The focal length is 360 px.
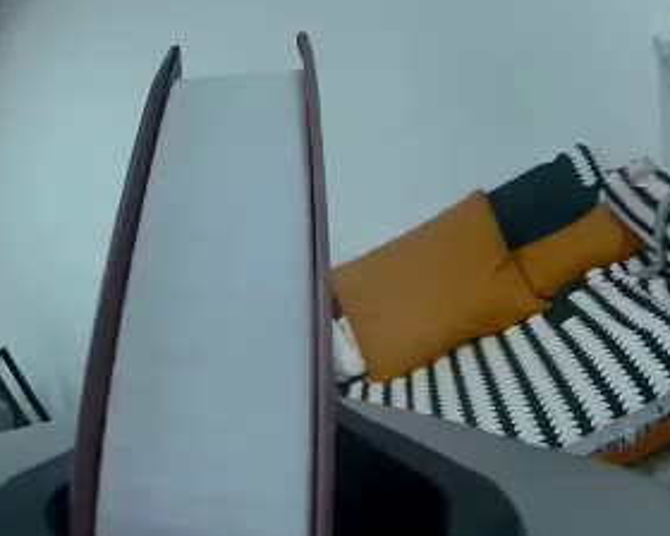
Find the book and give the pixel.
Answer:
[214, 331]

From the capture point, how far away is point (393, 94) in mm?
1063

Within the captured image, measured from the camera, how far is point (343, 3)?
0.978m

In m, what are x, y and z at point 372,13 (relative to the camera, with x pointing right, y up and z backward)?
(0.148, 0.779, -0.980)

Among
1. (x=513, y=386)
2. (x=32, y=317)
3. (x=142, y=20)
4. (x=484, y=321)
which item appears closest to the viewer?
(x=513, y=386)

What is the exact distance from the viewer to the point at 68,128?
4.068 feet

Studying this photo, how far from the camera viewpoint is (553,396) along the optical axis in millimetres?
695

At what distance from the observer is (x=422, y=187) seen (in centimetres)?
114.9

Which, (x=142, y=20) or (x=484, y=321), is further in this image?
(x=142, y=20)

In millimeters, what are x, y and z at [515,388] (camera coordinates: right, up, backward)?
(392, -261, -768)

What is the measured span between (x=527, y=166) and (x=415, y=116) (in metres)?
0.383

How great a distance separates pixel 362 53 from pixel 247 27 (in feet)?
1.327

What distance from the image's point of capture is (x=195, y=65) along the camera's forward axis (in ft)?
3.611

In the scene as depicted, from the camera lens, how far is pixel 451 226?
102.9cm

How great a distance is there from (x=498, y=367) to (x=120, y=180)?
1466 millimetres

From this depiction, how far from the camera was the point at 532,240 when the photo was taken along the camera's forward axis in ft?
3.359

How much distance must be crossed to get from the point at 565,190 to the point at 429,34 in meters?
0.611

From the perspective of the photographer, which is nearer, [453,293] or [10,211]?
[453,293]
